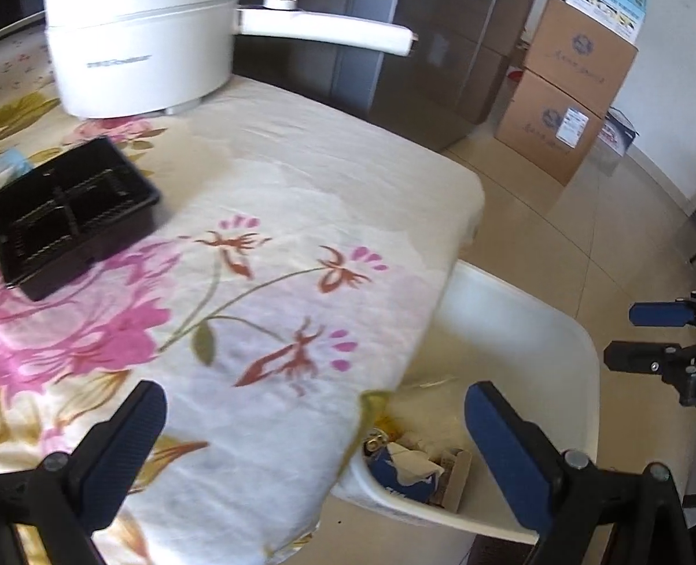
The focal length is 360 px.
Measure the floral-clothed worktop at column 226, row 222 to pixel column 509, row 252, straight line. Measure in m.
0.702 m.

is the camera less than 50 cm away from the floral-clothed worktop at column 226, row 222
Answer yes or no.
Yes.

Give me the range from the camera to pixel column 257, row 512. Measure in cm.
12.8 cm.

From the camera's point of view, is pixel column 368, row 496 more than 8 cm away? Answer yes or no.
Yes.

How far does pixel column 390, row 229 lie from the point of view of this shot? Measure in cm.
25.6 cm.

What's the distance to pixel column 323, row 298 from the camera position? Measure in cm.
20.6 cm.

